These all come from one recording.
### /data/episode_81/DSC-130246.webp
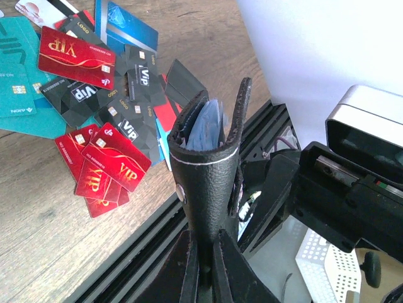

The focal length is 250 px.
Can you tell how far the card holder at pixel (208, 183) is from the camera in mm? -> 69 mm
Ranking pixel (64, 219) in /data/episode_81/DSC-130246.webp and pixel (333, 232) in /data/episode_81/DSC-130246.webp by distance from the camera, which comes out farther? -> pixel (64, 219) in /data/episode_81/DSC-130246.webp
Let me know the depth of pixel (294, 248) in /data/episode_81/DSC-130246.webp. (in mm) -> 663 mm
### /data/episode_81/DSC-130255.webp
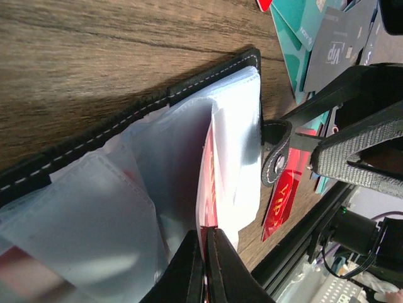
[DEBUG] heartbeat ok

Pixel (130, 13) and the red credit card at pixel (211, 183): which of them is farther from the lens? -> the red credit card at pixel (211, 183)
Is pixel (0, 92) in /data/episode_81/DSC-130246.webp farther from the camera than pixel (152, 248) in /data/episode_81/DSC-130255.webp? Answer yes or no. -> yes
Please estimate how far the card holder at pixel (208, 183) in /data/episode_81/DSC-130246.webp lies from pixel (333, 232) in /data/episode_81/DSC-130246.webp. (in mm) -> 159 mm
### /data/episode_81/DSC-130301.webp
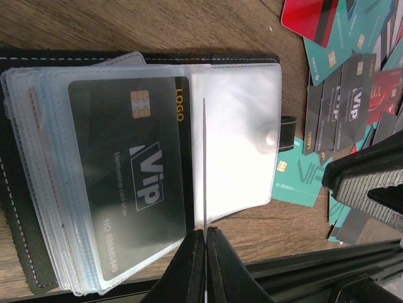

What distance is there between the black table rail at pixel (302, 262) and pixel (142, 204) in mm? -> 241 mm
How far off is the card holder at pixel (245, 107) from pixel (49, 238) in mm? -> 115 mm
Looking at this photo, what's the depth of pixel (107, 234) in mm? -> 104 mm
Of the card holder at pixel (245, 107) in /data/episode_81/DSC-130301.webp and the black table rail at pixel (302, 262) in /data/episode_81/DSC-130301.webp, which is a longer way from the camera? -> the black table rail
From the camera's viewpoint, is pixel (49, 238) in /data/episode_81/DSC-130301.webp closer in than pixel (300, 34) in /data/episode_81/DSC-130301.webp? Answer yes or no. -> yes
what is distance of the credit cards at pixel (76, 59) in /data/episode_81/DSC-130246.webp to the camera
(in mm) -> 299 mm
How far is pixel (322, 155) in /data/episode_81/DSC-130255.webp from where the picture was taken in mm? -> 117 mm
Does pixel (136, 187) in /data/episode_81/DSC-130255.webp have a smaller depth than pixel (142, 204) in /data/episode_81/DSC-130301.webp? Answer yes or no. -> yes
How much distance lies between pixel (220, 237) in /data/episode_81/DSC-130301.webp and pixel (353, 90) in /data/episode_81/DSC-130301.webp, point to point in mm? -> 212 mm
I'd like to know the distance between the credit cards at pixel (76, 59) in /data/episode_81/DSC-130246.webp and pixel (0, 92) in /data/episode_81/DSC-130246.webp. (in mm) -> 91 mm
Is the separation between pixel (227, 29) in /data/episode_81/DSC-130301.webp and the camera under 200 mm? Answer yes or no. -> yes
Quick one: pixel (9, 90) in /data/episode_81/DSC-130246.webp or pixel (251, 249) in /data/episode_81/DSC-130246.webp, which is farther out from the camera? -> pixel (9, 90) in /data/episode_81/DSC-130246.webp
